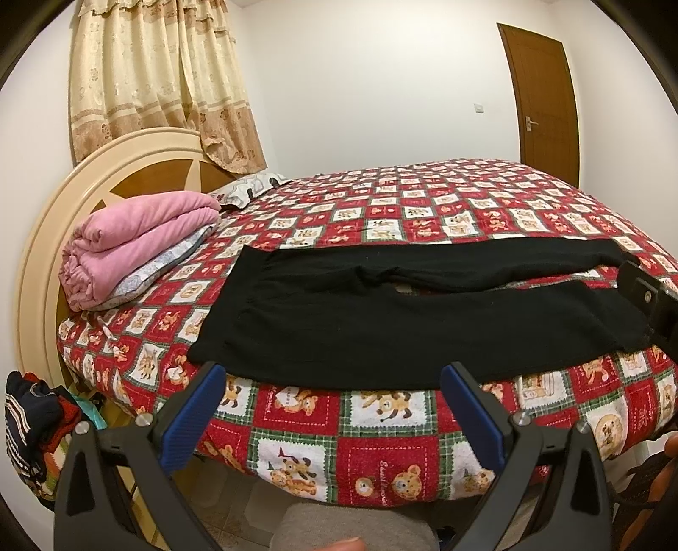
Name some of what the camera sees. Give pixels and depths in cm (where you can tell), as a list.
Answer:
- bed (382, 428): 21.5 cm
- headboard (47, 237)

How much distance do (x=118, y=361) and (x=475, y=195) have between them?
991 mm

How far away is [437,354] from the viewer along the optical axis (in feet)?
0.839

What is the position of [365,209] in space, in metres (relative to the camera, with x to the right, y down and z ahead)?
(0.094, -0.225, 0.701)

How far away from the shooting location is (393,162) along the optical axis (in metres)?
2.153

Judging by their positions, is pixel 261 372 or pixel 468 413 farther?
pixel 261 372

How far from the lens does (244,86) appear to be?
1.503 metres

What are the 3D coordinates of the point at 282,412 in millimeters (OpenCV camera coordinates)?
(-53, 131, 253)

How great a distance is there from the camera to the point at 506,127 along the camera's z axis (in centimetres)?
171.7

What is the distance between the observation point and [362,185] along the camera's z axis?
974 mm

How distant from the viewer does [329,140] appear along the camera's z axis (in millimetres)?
2115

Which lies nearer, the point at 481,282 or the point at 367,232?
the point at 481,282

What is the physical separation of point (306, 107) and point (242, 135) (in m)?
0.821

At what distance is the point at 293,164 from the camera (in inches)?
89.79

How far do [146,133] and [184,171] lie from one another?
327mm

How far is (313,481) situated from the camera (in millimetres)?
201

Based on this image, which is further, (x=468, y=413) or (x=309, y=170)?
(x=309, y=170)

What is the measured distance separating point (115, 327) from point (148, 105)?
118.0 cm
